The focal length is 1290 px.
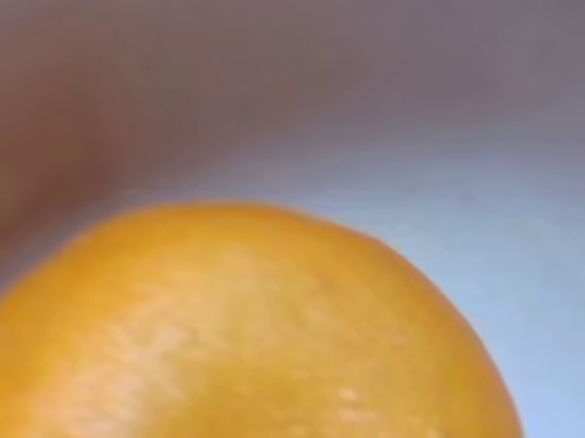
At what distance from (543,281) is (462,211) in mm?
15

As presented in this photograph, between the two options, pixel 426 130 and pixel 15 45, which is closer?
pixel 15 45

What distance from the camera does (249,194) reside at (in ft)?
0.61

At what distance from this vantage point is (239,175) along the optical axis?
0.18 m

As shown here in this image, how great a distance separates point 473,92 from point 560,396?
0.148ft

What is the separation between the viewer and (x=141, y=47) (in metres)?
0.16

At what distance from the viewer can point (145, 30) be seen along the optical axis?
0.16m

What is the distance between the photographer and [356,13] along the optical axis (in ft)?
0.54

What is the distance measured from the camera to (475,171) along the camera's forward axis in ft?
0.61

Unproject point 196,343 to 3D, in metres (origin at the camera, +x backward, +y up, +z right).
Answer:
(-0.143, -0.014, -0.011)

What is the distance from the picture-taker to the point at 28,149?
0.534 feet

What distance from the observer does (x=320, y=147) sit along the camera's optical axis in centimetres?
18.4

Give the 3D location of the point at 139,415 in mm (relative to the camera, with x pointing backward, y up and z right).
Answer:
(-140, -22, -17)

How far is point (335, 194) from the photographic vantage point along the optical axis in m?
0.19

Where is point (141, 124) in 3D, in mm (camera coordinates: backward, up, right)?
(-172, 13, -20)

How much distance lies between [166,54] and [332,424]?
52 millimetres

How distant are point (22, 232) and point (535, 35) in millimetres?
70

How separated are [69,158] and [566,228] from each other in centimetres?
6.9

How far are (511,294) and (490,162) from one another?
0.064ft
